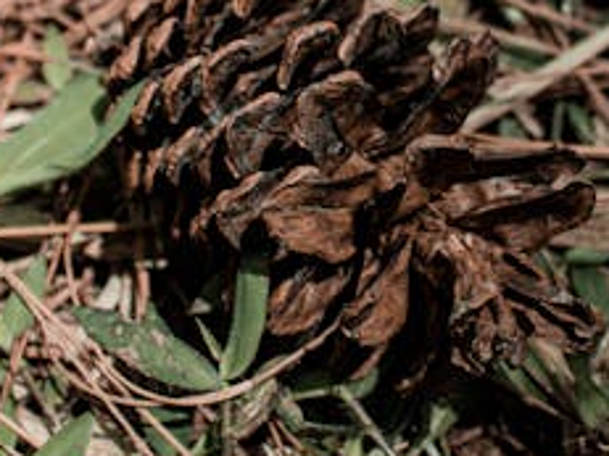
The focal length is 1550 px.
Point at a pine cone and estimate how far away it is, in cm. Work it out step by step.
Position in the image: (341, 167)
Opposite edges: (135, 3), (562, 341)
Size in the image = √((562 − 135)² + (341 − 3)²) = 545 px
Physical size ≈ 8.0 cm
Distance from the camera = focal length × physical size / size in the image = 1550 × 8.0 / 545 = 22.8 cm
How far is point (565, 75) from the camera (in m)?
0.267
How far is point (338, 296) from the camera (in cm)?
23.0
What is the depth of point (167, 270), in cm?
25.1
